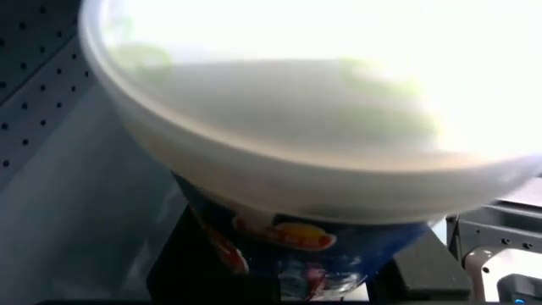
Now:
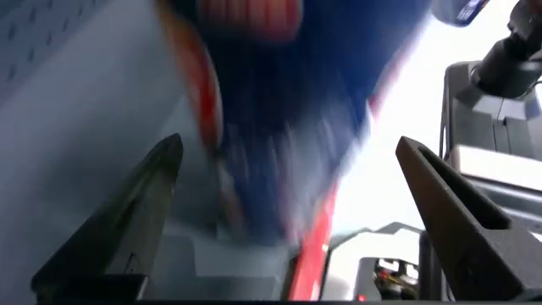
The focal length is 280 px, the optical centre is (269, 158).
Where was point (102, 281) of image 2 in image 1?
on the gripper
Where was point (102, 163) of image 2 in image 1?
[113, 230]
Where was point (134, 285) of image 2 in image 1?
on the gripper
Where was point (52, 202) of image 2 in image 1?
[67, 277]
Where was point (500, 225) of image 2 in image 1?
on the gripper
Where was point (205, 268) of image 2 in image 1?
out of view
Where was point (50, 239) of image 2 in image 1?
out of view
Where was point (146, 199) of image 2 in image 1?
on the gripper
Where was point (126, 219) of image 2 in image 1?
on the gripper
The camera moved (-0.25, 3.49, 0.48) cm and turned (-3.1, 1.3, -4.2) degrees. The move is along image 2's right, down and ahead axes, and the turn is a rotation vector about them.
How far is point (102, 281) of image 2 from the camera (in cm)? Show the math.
Match in image 1: it moves with the camera, so can't triangulate
Depth by eye ~ 6.4 cm
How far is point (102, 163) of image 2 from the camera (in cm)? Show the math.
Match in image 1: (113, 230)
Lens distortion: small
With the camera's turn undone = (113, 230) rotated by (3.1, -1.3, 4.2) degrees = (102, 203)
Shift in y = 203 - 163 = 40 px
Pixels from centre = 203 - 158 = 45 px
Depth = (focal length * move down - pixels from centre * move ahead) / shift = (280 * 3.49 - 45 * 0.48) / 40 = (977.2 - 21.6) / 40 = 955.6 / 40 = 23.9 cm
